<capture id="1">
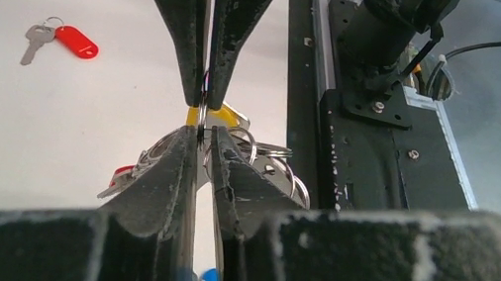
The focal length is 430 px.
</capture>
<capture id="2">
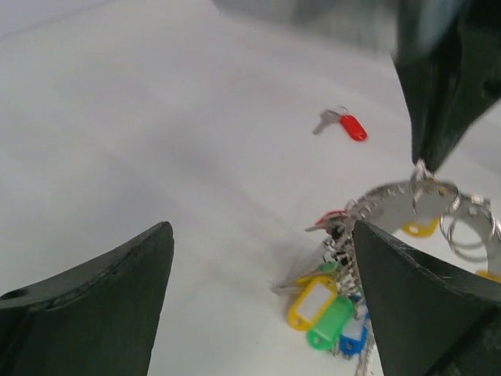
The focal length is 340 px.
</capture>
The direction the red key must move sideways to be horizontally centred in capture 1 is right.
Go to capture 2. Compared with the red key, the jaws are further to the left in the image.
